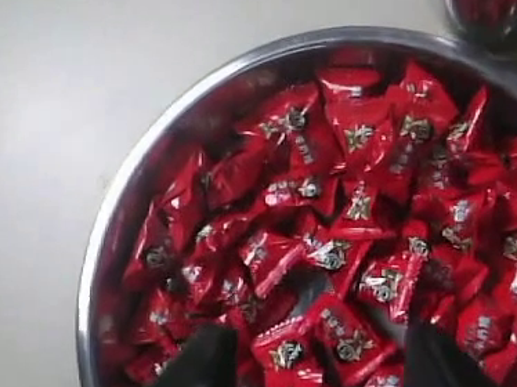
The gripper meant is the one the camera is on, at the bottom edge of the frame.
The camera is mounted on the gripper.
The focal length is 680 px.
Relative to the camera, the bowl located at (213, 102) sits at a depth of 0.315 metres.
The left/right displacement of the bowl located at (213, 102) relative to the tool tip is 0.048 metres to the left.
